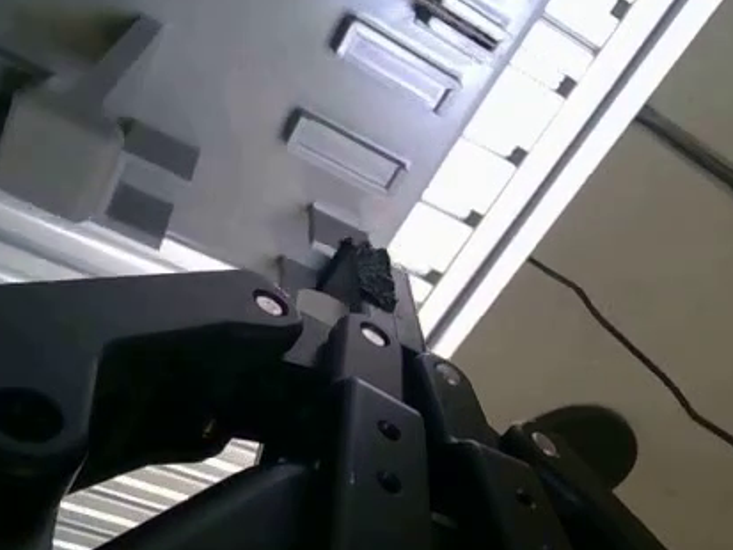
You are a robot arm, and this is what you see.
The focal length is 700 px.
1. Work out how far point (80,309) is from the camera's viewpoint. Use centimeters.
8.5
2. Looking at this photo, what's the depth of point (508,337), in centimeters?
141.1
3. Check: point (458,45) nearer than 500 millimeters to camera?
yes
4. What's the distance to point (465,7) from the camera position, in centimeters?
29.5
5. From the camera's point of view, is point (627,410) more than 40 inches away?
yes
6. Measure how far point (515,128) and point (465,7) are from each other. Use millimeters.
77
